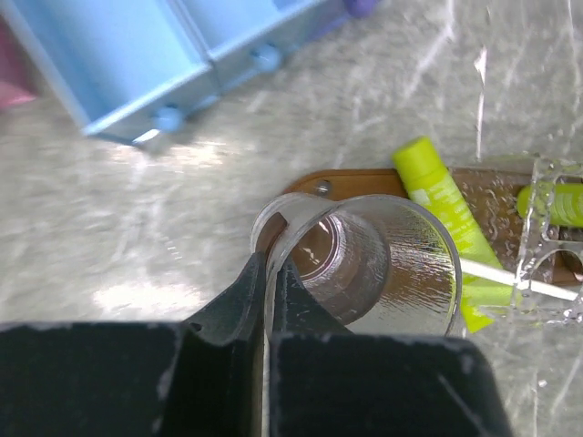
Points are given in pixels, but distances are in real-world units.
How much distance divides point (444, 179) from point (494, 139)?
0.10 meters

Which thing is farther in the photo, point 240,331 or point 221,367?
point 240,331

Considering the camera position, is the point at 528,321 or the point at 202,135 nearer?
the point at 528,321

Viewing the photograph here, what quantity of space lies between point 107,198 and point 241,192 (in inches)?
3.89

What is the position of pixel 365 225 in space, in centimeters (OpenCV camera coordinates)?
(4.0, 0.2, 19.0)

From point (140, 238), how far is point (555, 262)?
33.2cm

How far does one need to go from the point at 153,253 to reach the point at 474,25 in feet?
1.04

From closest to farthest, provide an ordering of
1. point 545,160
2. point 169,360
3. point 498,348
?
point 169,360
point 545,160
point 498,348

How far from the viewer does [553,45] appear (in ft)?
0.99

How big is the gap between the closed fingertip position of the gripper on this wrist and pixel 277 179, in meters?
0.14

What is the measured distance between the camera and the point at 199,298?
0.910ft

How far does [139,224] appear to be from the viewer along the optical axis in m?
0.27

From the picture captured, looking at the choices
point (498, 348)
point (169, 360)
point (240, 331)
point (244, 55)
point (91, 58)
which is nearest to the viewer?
point (169, 360)

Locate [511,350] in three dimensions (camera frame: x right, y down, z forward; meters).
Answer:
(0.202, 0.118, 0.322)

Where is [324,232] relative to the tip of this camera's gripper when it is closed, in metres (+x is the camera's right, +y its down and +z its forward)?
(0.026, -0.011, 0.063)

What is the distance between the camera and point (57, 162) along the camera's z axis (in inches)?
10.00

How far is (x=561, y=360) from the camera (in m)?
0.33

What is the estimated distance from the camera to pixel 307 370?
0.03 m

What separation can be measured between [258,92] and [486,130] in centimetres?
19.4

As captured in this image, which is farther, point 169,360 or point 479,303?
point 479,303

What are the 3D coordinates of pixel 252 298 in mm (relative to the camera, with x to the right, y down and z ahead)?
(-10, 21, 96)

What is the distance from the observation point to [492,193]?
0.27 meters

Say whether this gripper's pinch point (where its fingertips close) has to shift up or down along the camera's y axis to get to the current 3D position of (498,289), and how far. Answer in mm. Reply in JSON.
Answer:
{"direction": "down", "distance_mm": 29}

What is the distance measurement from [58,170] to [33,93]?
5.5cm

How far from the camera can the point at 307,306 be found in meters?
0.09

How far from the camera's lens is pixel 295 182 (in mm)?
253

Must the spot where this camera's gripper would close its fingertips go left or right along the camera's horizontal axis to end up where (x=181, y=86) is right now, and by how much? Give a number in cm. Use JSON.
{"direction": "left", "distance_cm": 5.4}
